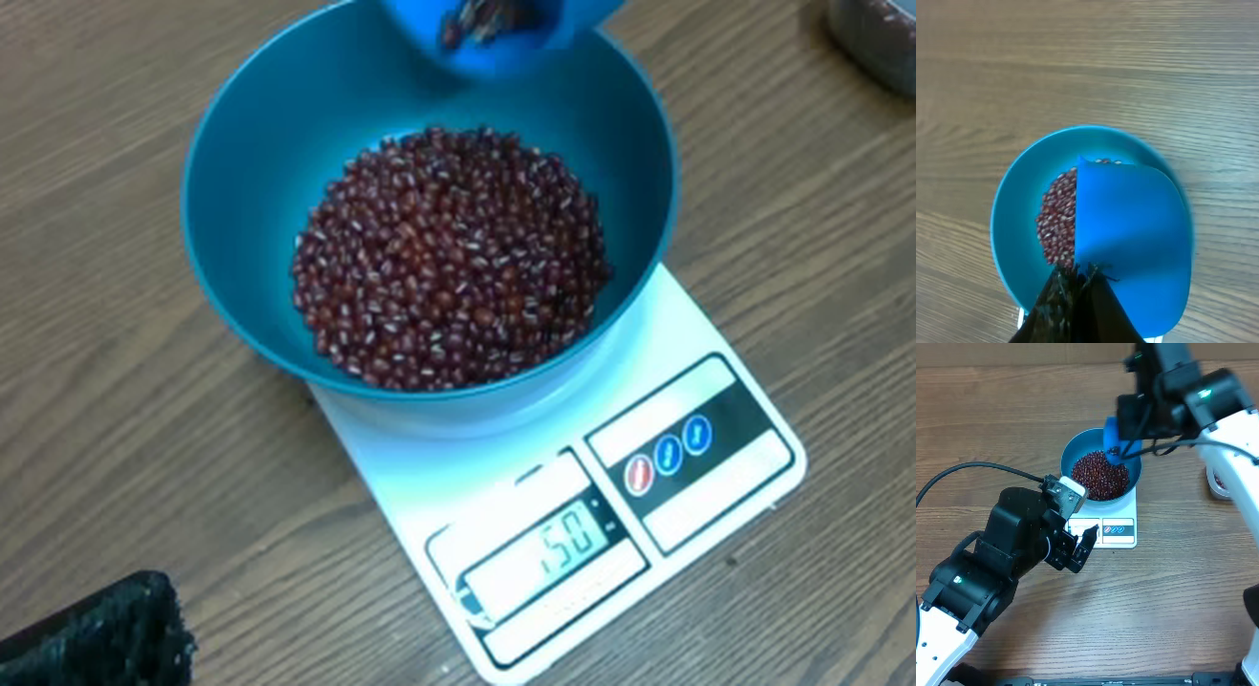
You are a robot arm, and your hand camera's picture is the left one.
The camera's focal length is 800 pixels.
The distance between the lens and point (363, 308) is 307 mm.
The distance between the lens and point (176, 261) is 395 mm.
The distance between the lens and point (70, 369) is 378 mm.
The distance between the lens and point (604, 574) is 297 mm.
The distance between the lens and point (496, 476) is 311 mm.
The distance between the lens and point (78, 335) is 385 mm.
